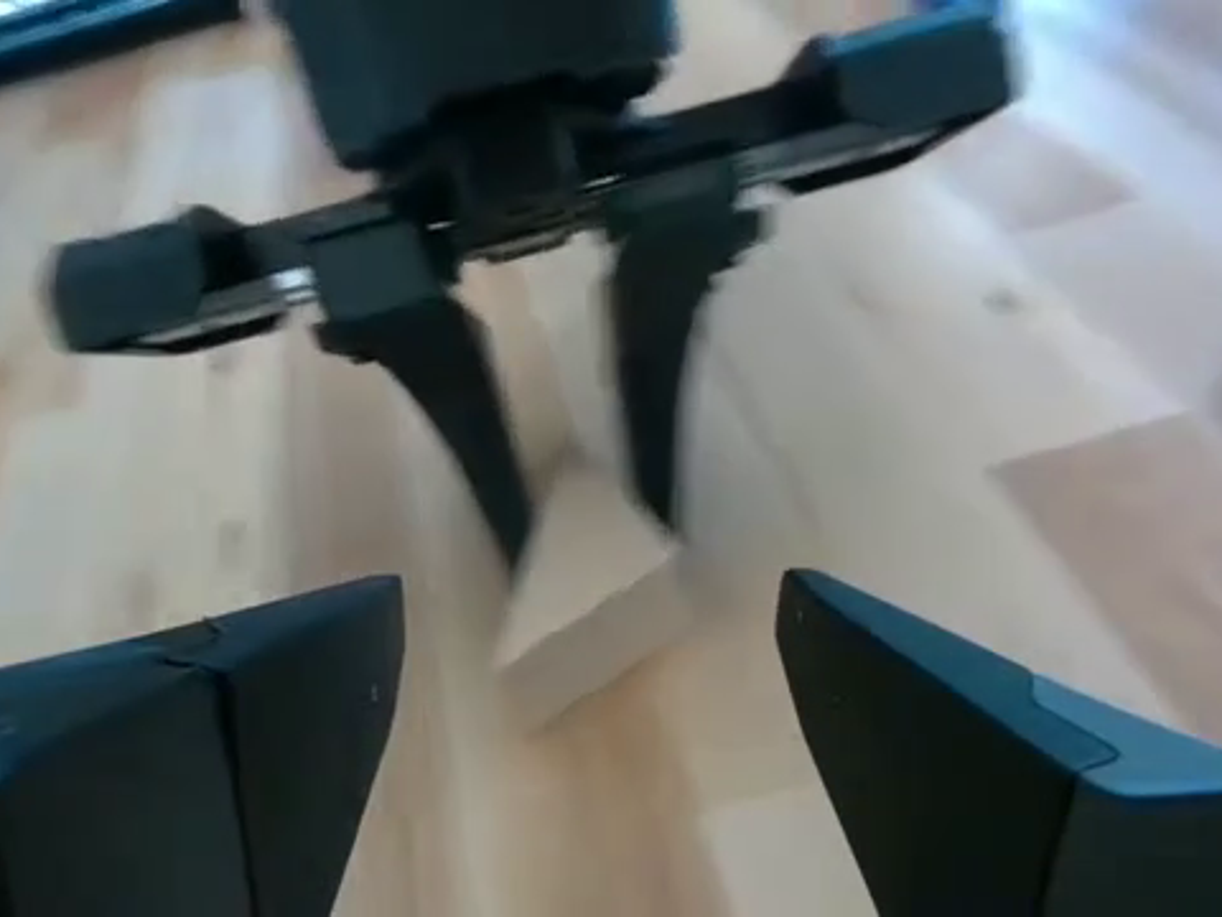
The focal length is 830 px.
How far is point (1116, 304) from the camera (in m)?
0.21
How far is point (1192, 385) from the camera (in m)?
0.19
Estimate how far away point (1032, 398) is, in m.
0.20
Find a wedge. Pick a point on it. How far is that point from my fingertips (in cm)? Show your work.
Where the fingertips would meet: at (588, 612), depth: about 11.0 cm
Wedge: at (579, 625), depth: about 16.4 cm
Ahead = object depth - fingertip depth = 16.4 - 11.0 = 5.4 cm
Right of the fingertips: about 0.3 cm
Down from the fingertips: about 1.2 cm
Distance = sqrt(ahead^2 + right^2 + down^2) = sqrt(5.4^2 + 0.3^2 + 1.2^2) = 5.5 cm
